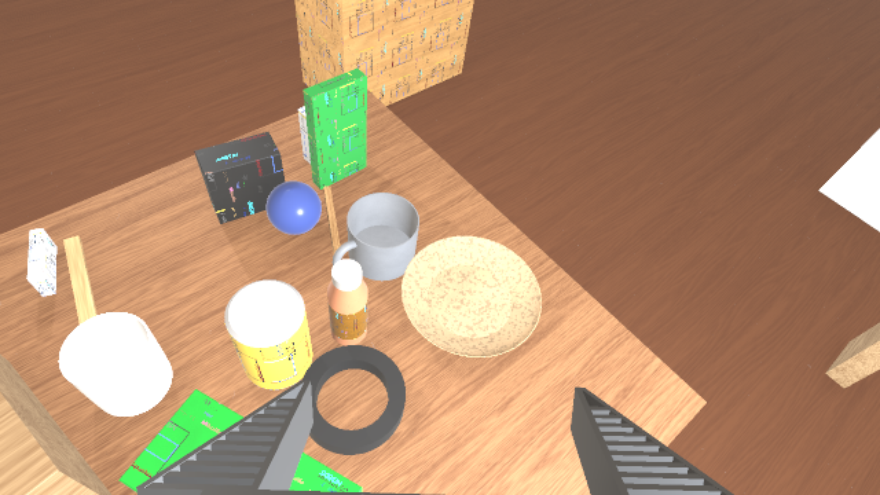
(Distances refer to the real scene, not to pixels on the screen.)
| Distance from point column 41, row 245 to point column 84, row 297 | 7.6 cm |
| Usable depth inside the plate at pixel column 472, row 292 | 1.8 cm |
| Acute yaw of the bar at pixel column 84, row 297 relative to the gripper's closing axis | 60° |
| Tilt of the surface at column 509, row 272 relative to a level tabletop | 25° |
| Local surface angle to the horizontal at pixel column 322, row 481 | 0° |
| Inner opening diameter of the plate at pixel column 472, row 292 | 17.0 cm |
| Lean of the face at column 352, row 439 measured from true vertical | 89° |
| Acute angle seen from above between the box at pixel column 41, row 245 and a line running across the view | 69° |
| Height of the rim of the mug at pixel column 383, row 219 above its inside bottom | 6.2 cm |
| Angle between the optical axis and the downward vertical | 37° |
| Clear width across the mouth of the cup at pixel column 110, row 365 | 7.3 cm |
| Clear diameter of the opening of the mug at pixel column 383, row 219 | 8.3 cm |
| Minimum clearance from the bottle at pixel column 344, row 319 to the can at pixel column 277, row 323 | 2.6 cm |
